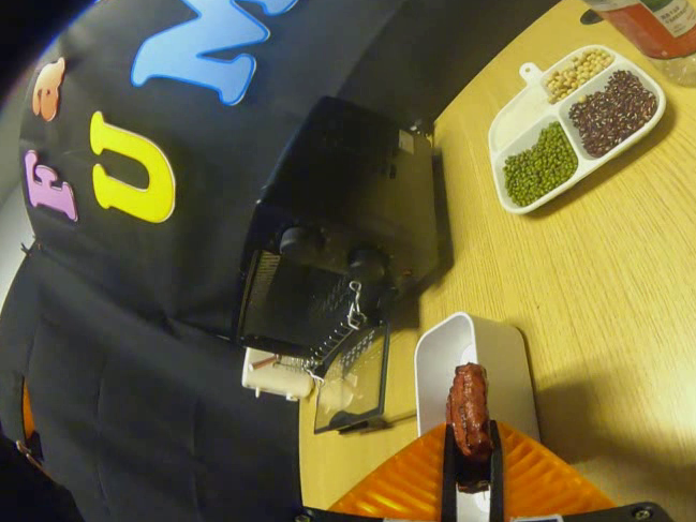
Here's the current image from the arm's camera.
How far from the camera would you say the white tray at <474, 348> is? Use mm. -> Depth: 174 mm.
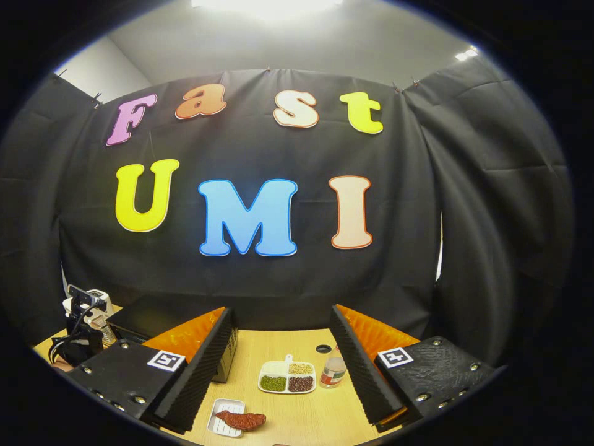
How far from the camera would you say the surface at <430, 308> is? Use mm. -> Depth: 619 mm.
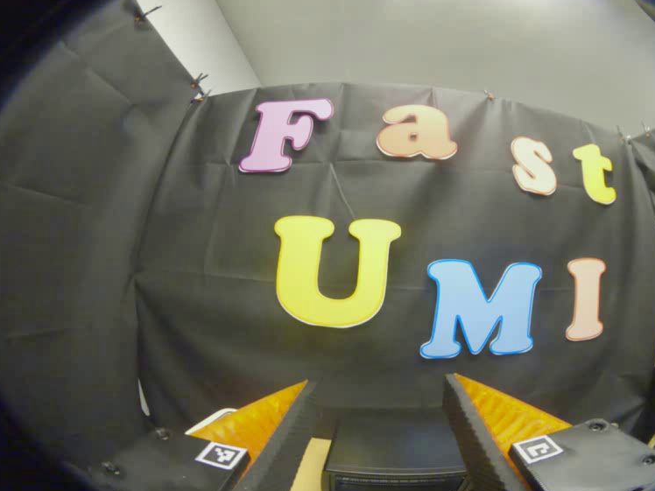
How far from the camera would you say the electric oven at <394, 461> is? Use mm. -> Depth: 362 mm.
